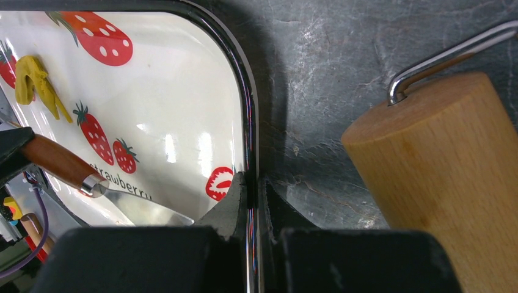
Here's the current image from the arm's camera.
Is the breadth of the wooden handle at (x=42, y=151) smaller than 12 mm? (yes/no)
No.
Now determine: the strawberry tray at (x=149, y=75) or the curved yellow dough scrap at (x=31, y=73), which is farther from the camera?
curved yellow dough scrap
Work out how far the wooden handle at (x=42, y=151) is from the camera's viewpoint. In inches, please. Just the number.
9.1
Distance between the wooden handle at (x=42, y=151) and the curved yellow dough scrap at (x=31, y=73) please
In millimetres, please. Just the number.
78
